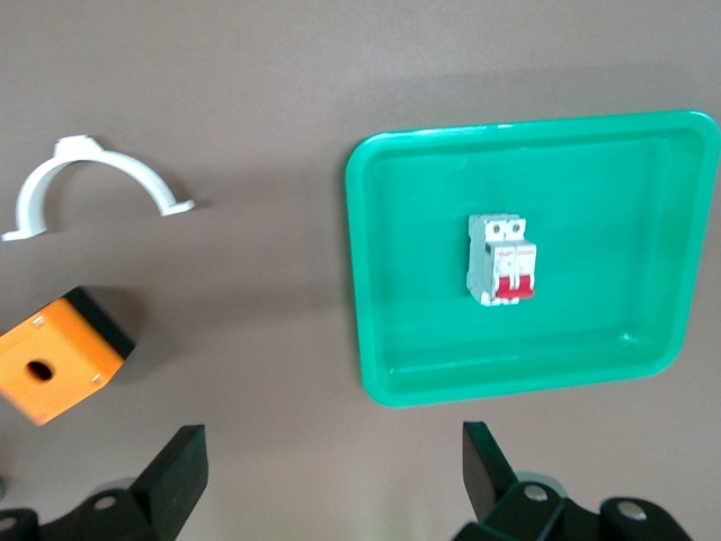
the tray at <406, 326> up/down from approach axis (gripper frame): 1.0in down
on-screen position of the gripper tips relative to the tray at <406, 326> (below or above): below
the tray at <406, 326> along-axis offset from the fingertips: 10.6in
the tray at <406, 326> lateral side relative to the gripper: right
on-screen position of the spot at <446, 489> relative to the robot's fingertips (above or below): below
